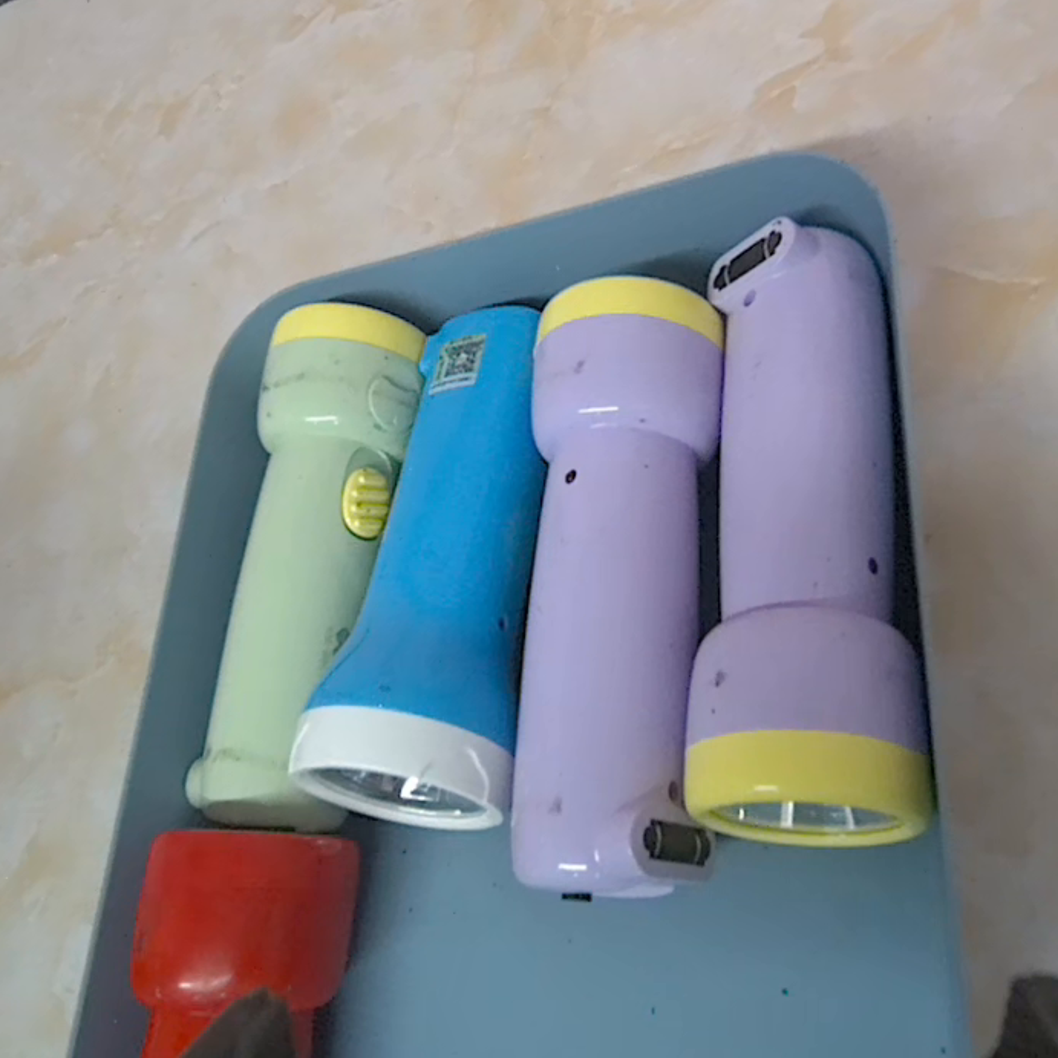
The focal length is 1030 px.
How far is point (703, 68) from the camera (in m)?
0.317
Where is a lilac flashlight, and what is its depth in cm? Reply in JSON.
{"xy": [628, 366], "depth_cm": 22.6}
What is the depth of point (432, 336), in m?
0.278
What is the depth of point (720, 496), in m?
0.233
